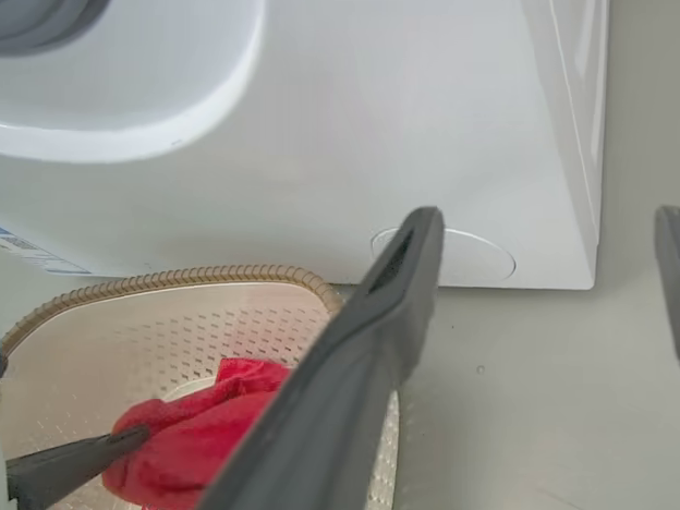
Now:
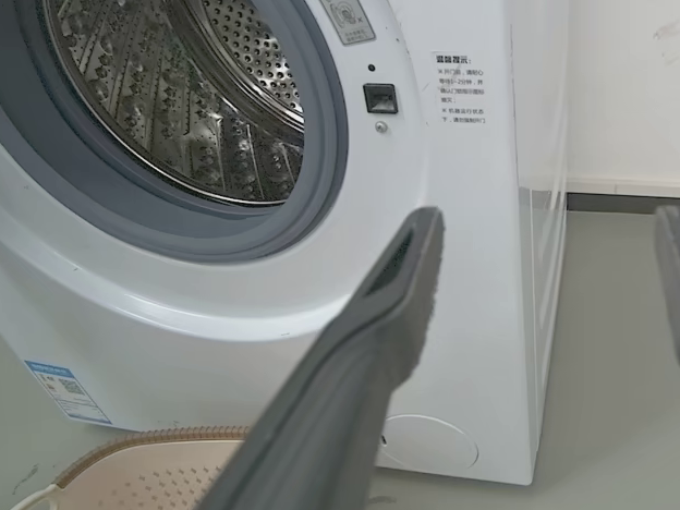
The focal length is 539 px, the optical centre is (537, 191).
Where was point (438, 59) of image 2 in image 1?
out of view
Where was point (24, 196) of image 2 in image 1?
out of view
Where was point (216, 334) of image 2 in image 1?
[104, 155]
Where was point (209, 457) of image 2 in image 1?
[169, 307]
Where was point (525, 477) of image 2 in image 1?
[583, 280]
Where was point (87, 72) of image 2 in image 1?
out of view
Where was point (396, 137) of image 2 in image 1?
out of view
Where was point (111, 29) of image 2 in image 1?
out of view
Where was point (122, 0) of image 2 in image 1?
out of view
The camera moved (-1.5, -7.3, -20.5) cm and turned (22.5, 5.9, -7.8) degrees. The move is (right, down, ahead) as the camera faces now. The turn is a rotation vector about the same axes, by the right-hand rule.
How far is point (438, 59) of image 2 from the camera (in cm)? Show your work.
In image 1: out of view, so can't triangulate
Depth: about 33.6 cm
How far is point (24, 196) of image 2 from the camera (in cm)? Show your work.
In image 1: out of view, so can't triangulate
Depth: about 48.2 cm
